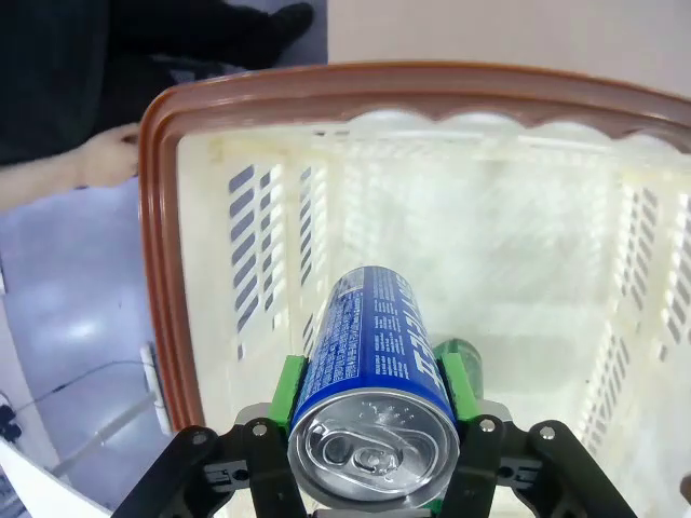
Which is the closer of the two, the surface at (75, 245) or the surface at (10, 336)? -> The nearer one is the surface at (75, 245).
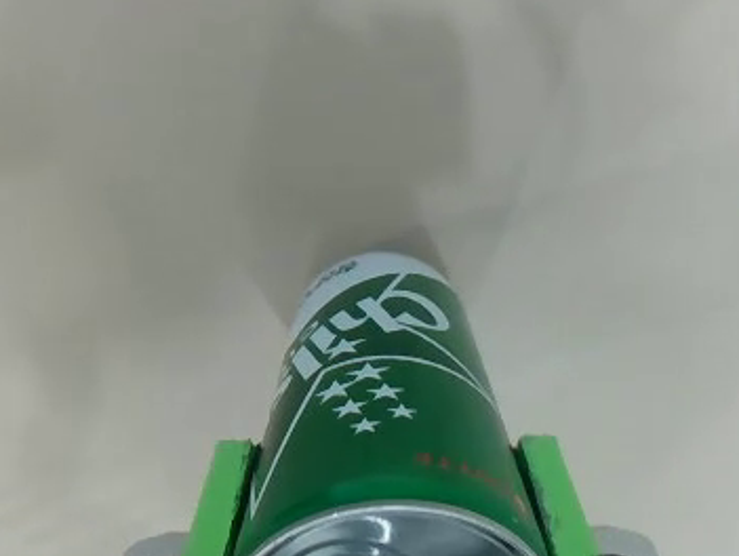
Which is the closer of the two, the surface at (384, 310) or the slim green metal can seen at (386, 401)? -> The nearer one is the slim green metal can seen at (386, 401).
